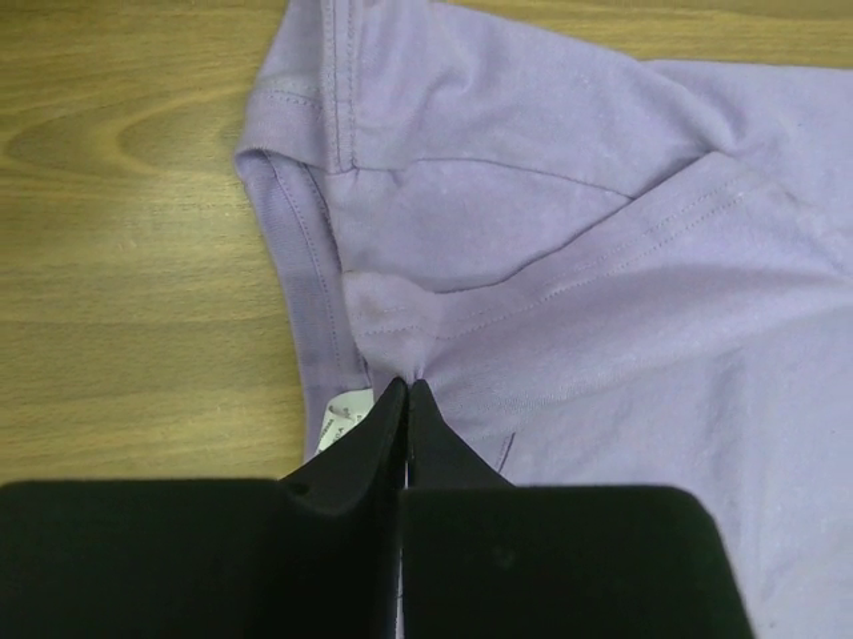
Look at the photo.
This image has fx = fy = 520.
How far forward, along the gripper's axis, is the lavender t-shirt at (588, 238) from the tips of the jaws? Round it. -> 8 cm.
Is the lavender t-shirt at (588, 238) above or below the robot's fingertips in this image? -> The lavender t-shirt at (588, 238) appears above the robot's fingertips in the image.
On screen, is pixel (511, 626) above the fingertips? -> No.
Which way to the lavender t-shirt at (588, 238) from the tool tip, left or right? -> I'd say right.
